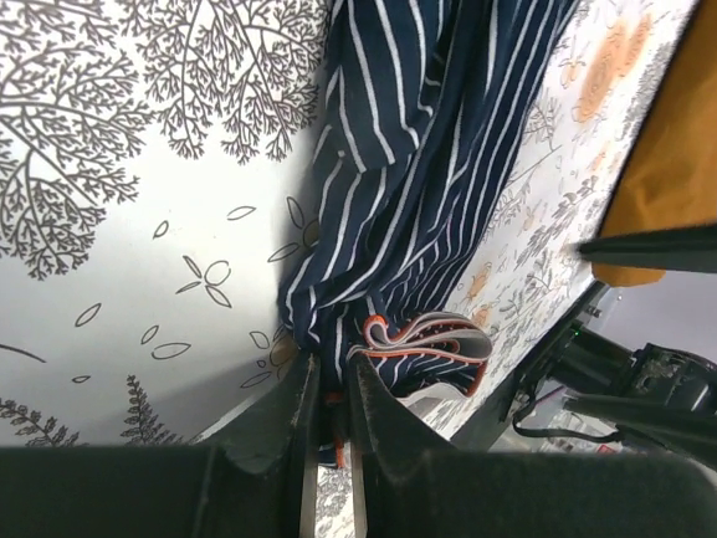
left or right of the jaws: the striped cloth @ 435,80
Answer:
right
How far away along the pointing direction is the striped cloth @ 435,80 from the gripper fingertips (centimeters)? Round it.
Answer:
roughly 3 cm
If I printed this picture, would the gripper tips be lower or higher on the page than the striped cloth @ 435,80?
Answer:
lower
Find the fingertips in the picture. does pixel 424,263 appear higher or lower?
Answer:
higher
